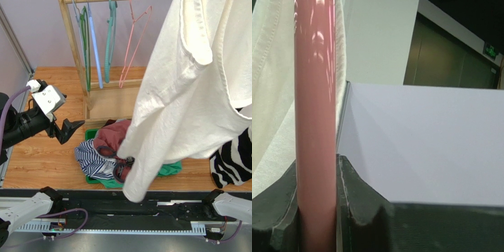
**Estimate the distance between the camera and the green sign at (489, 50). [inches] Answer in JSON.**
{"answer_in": 161.2}

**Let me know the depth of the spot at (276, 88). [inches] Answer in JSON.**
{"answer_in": 6.9}

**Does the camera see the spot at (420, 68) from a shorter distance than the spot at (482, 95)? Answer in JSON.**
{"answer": false}

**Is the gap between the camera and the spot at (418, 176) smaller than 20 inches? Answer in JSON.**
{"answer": false}

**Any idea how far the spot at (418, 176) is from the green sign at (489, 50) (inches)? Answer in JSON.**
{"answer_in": 140.8}

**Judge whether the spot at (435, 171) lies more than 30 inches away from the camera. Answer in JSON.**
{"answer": true}

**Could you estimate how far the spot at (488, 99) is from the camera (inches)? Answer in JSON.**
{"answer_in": 34.0}

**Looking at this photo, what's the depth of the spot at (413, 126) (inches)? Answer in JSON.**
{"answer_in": 39.0}

